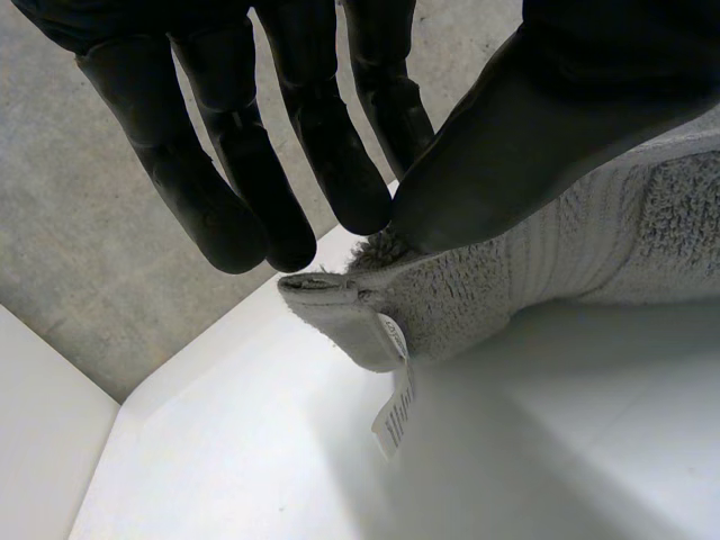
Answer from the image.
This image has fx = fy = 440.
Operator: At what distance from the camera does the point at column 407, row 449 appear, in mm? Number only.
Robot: 231
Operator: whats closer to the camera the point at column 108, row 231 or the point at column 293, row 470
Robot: point at column 293, row 470
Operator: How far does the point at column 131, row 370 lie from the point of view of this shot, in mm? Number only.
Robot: 640
